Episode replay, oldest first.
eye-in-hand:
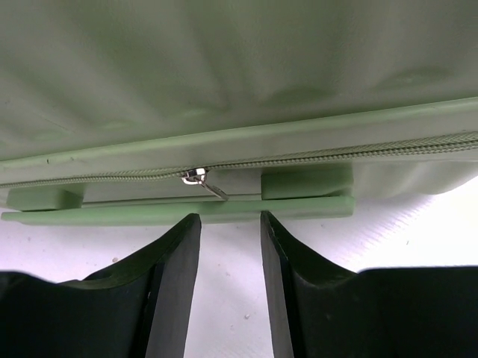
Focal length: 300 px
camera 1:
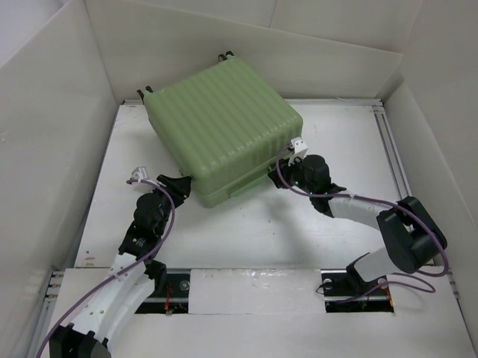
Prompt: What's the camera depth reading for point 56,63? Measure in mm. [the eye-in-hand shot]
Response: 86 mm

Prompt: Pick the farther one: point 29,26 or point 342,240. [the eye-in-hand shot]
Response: point 342,240

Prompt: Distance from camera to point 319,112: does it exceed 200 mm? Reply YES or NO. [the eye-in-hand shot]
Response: NO

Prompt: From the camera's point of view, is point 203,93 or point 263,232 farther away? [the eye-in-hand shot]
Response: point 263,232

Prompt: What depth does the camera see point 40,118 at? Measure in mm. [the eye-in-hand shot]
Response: 111 mm

